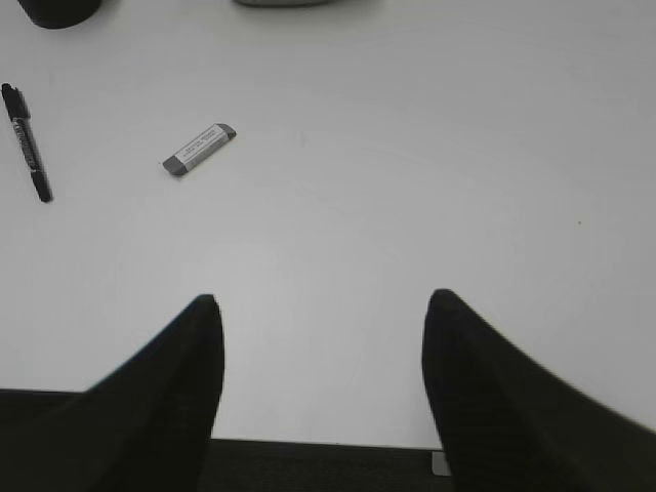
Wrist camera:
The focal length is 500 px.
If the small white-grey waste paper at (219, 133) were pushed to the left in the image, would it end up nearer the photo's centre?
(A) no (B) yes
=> (A)
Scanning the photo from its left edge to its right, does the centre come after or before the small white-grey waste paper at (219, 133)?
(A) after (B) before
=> (A)
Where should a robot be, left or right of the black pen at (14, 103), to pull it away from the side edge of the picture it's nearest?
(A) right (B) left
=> (A)
